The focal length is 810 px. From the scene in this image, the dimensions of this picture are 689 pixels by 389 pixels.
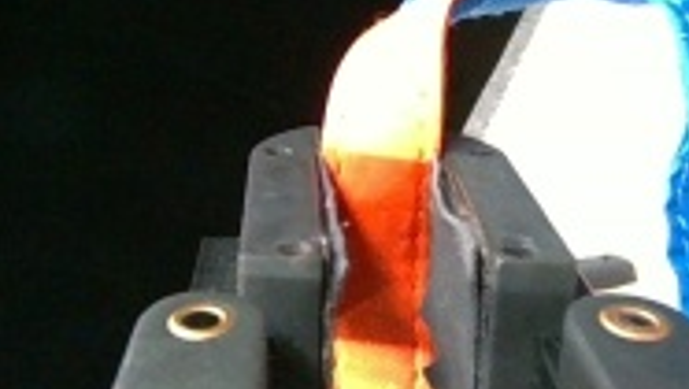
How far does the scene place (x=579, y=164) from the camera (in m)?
0.542

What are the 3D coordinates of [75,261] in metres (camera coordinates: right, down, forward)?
(-0.418, 0.103, 1.238)

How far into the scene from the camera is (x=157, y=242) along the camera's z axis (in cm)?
127.2

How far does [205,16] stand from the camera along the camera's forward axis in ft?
3.796

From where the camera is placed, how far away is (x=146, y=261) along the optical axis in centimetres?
127.7

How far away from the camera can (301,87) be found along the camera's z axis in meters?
1.246

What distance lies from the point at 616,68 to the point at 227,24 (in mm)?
744

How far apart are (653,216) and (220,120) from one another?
0.841 meters

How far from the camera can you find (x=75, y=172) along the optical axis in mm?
1182

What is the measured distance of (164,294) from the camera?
1.312m

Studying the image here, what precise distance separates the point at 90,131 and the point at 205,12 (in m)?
0.243

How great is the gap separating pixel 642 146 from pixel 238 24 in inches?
30.98

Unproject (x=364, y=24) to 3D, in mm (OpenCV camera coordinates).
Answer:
(30, -265, 1238)

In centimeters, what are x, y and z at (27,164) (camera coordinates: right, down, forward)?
(-46.3, -4.4, 115.2)

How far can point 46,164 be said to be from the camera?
1162 mm

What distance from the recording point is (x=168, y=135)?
3.964 feet
